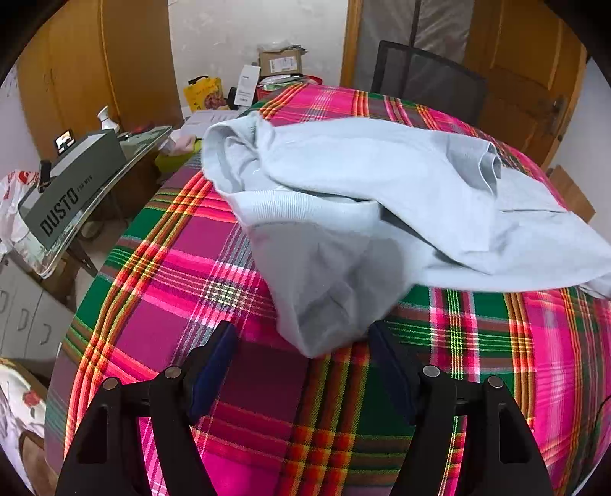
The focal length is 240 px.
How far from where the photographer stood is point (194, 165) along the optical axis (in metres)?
0.210

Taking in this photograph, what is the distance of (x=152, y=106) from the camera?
2.594 feet

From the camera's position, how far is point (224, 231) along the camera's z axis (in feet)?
0.518

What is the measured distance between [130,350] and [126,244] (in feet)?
0.287

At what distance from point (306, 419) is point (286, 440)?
0.049ft

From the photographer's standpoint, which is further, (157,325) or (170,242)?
(170,242)

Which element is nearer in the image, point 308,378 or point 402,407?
point 402,407

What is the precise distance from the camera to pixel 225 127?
171 millimetres

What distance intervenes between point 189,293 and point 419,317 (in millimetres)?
139

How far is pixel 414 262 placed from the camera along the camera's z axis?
0.133 m

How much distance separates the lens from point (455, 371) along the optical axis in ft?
0.346

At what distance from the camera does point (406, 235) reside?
137 mm

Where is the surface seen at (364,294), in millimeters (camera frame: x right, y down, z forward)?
(33, 18, 121)

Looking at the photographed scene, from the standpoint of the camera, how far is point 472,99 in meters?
0.520

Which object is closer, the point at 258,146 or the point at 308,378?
the point at 308,378

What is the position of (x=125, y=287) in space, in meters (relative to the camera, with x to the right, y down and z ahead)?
(-0.122, 0.018, 0.126)

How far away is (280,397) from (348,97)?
0.502 metres

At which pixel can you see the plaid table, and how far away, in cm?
[229,382], 10.2 cm
